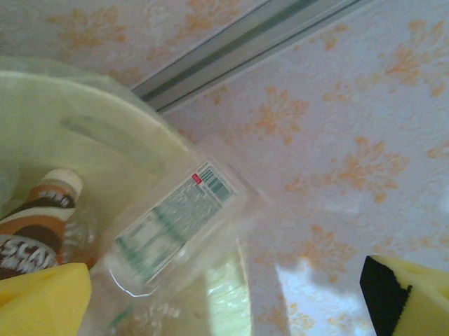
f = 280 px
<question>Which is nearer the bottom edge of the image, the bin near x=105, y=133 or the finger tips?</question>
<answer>The finger tips are nearer the bottom of the image than the bin near x=105, y=133.</answer>
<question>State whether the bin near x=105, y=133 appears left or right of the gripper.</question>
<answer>From what I can see, left.</answer>
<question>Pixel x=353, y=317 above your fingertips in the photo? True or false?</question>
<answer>False.</answer>
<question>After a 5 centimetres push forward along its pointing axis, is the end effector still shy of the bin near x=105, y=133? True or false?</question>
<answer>true</answer>
